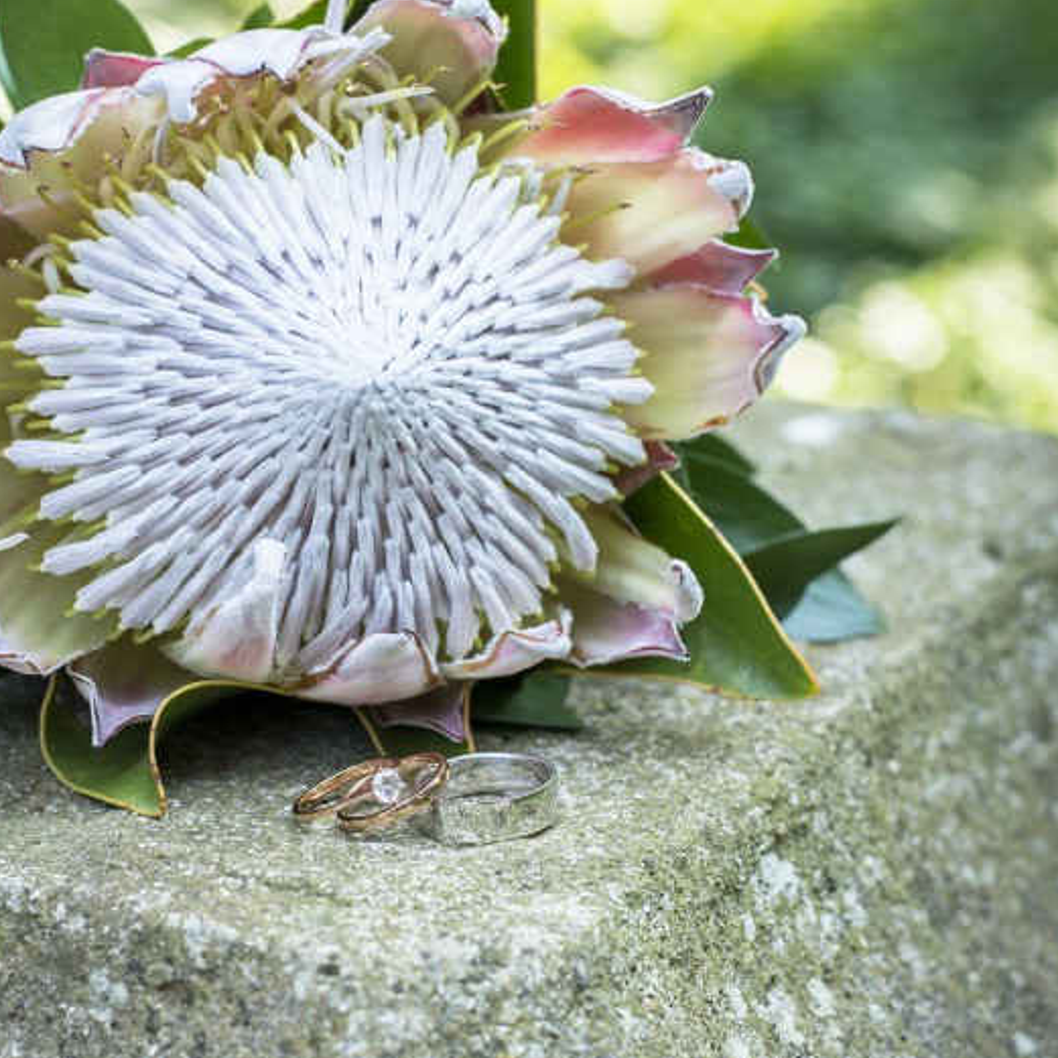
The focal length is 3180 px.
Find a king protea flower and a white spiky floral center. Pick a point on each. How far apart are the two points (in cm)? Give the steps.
King protea flower: at (325, 370), depth ≈ 52.1 cm
White spiky floral center: at (332, 397), depth ≈ 52.2 cm
Offset across the image ≈ 0.5 cm
Depth offset = 52.2 − 52.1 = 0.1 cm
Straight-line distance = √(offset across the image² + depth offset²) = √(0.5² + 0.1²) = 0.5 cm
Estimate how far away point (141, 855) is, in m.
0.525
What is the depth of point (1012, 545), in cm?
68.9
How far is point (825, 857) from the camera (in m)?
0.567
